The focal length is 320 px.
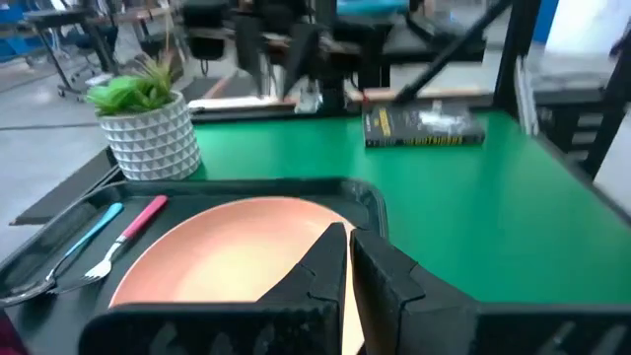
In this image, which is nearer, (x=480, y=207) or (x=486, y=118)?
(x=480, y=207)

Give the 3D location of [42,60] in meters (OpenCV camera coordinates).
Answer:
(-4.642, -2.037, 5.328)

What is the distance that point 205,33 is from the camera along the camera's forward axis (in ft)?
1.005

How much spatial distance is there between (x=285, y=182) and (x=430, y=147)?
0.945 ft

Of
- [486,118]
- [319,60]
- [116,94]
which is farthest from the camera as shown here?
[486,118]

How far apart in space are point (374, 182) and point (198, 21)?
339 millimetres

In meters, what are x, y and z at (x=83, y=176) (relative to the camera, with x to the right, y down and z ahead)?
(-2.044, -0.047, 2.751)

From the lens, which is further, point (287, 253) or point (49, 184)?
point (49, 184)

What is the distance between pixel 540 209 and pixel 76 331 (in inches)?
22.82

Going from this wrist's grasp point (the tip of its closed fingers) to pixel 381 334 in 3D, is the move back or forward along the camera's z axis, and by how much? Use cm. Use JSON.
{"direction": "back", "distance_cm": 4.1}

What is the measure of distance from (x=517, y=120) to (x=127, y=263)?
0.752 meters

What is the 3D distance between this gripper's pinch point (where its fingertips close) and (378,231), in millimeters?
302

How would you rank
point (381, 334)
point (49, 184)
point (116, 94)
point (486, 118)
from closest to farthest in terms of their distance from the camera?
point (381, 334)
point (116, 94)
point (486, 118)
point (49, 184)

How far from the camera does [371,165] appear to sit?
57.0 centimetres

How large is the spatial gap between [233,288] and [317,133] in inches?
16.65

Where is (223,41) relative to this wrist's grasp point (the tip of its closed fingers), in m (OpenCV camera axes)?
(-0.102, -0.154, 0.197)

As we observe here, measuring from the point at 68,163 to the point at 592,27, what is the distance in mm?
5393

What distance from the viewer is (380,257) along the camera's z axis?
7.6 cm

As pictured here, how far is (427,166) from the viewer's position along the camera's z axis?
0.550 metres

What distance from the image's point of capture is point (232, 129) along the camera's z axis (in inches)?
30.12

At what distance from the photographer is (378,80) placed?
3.934 feet

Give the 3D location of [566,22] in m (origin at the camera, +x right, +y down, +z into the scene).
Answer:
(2.681, -1.720, 3.410)

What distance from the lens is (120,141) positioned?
1.666ft

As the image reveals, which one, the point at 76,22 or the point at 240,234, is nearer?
the point at 240,234

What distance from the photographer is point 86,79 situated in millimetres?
4907

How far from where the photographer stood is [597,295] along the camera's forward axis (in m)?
0.315

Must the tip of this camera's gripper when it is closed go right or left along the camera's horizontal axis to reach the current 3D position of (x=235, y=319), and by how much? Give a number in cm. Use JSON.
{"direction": "left", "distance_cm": 1.9}
